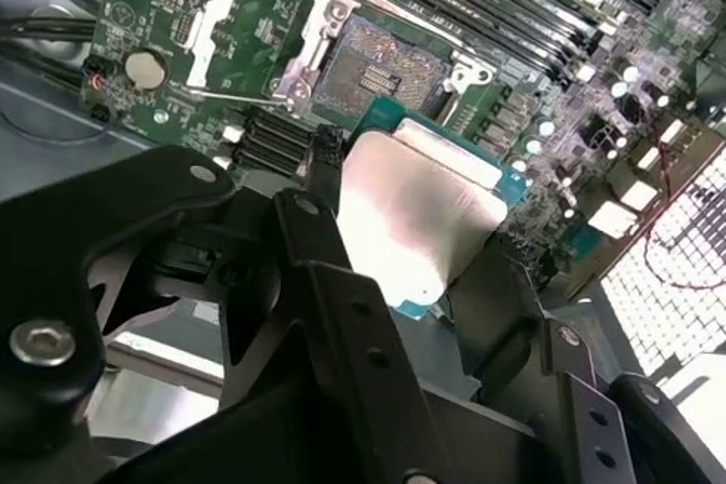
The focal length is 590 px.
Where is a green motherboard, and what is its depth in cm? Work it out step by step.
Pixel: (541, 25)
Endpoints: (89, 78), (694, 78)
Size in the image = 694 - 89 = 605 px
Actual size ≈ 32.1 cm
Distance from the camera = focal length * actual size / size in the image = 590 * 32.1 / 605 = 31.3 cm
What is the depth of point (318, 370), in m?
0.078
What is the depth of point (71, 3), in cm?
30.9
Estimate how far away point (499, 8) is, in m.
0.288
